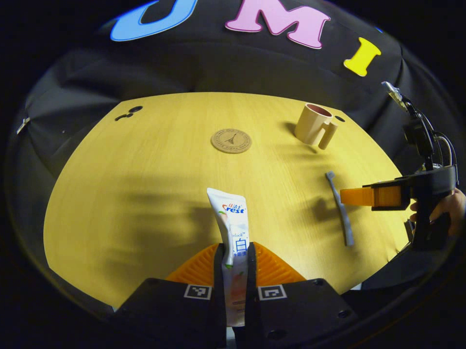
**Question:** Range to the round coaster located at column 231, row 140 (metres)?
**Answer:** Estimated at 0.336 metres.

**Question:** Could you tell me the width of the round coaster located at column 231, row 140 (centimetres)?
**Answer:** Somewhere near 9.1 centimetres.

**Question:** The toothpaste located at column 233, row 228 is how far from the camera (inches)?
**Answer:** Around 4.9 inches.

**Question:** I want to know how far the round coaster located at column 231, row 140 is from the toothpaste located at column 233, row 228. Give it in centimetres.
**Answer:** About 25.5 centimetres apart.

